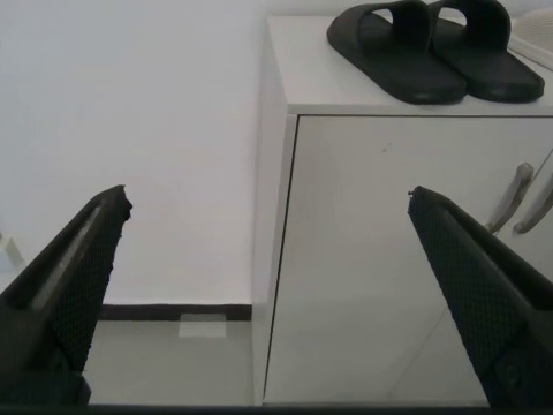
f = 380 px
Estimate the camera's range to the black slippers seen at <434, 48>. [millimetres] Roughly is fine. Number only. 374
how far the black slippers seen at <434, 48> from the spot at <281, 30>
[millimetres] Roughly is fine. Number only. 170
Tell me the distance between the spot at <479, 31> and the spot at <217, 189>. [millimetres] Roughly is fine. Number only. 434
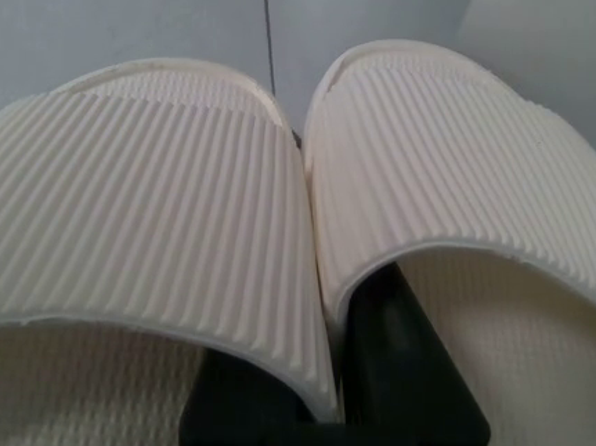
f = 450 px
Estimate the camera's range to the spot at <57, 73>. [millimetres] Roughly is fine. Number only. 849
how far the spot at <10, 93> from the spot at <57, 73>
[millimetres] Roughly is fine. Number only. 94
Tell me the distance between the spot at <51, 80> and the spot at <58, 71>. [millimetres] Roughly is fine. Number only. 27
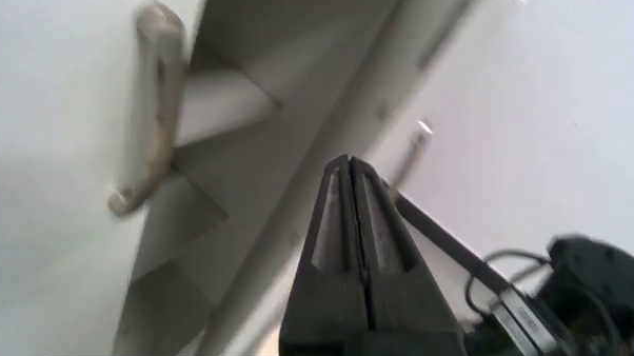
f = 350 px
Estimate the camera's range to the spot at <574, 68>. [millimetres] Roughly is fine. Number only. 790
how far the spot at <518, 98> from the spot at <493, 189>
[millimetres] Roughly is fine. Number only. 255
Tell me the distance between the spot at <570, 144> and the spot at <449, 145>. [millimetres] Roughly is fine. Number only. 292
